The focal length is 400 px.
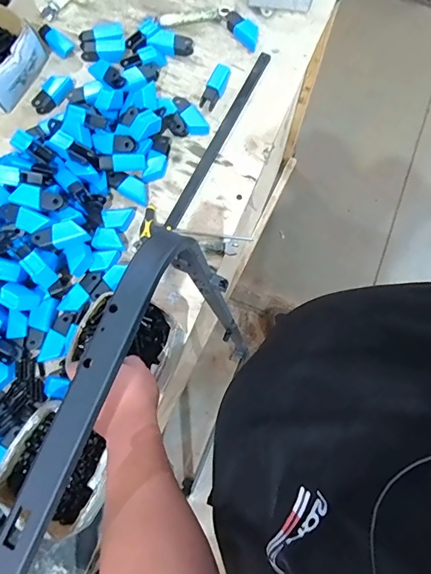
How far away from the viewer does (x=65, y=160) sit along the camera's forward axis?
66.0 cm

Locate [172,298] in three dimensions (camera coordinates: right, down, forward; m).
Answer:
(-0.071, 0.020, 0.662)

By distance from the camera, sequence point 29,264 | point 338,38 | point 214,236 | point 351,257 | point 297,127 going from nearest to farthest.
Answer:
point 29,264 → point 214,236 → point 297,127 → point 351,257 → point 338,38

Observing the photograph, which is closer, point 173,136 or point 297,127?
point 173,136

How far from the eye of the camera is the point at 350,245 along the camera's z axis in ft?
4.803

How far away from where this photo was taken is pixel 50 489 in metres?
0.316

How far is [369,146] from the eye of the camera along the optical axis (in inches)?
63.47

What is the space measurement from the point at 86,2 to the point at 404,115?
1.354m

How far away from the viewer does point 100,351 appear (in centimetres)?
33.7

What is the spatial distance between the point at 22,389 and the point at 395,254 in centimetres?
130.6

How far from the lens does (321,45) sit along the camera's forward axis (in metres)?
0.989

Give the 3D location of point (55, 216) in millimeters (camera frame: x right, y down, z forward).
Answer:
(-254, -112, 631)

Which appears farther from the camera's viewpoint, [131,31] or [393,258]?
[393,258]

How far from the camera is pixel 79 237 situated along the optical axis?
61.9 cm

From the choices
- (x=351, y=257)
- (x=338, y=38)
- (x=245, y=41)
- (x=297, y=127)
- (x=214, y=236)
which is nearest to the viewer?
(x=214, y=236)

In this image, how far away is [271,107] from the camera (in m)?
0.741

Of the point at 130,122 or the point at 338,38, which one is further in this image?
the point at 338,38

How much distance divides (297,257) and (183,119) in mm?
828

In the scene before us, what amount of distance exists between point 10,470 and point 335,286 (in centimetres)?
115.4

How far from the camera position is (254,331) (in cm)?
136.8

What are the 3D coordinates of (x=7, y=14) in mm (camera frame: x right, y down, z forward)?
(-383, -501, 730)

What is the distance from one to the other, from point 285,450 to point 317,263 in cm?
121.0

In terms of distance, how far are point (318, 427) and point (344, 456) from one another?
0.028 metres
